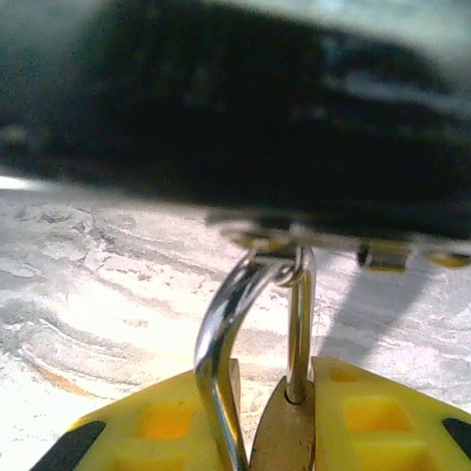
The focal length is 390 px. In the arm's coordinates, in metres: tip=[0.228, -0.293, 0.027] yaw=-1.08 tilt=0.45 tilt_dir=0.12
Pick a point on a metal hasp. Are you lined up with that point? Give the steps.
Metal hasp: pixel (260, 274)
Going straight down, the gripper lands at: (269, 381)
Offset right in the image ≈ -0.007 m
Offset up in the image ≈ 0.030 m
Image right, in the arm's axes = (cos(yaw), sin(yaw)) = (cos(-1.08), sin(-1.08)) = (0.471, -0.882)
Image up, in the arm's axes = (-sin(yaw), cos(yaw)) = (0.882, 0.471)
Move = offset right × image right + offset up × image up = -0.007 × (0.471, -0.882) + 0.030 × (0.882, 0.471) = (0.023, 0.020) m
Target = tip + move = (0.228, -0.293) + (0.023, 0.020) = (0.251, -0.273) m
Length of the move = √(0.023² + 0.020²) = 0.030 m
Lined up (within 0.02 m)? 0.030 ≥ 0.02, so no
